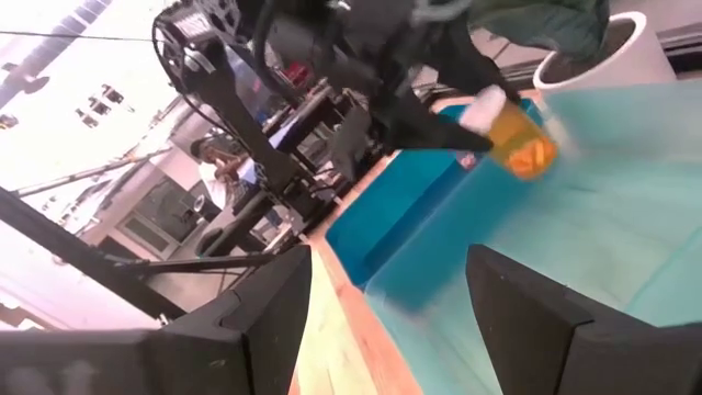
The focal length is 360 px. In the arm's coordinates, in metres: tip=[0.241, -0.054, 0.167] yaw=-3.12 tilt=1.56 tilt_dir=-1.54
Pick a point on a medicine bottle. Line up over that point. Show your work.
Medicine bottle: at (514, 136)
Where the gripper would land: below the image
Offset right in the image ≈ 0.082 m
Offset up in the image ≈ 0.165 m
Image right, in the arm's axes = (cos(yaw), sin(yaw)) = (cos(-3.12), sin(-3.12)) = (-1.000, -0.022)
Image up, in the arm's axes = (-sin(yaw), cos(yaw)) = (0.022, -1.000)
Move = offset right × image right + offset up × image up = 0.082 × (-1.000, -0.022) + 0.165 × (0.022, -1.000) = (-0.078, -0.167) m
Target = tip + move = (0.241, -0.054) + (-0.078, -0.167) = (0.163, -0.221) m
Distance to move = √((-0.078)² + (-0.167)²) = 0.184 m
Already lined up (within 0.02 m)? 0.184 ≥ 0.02, so no
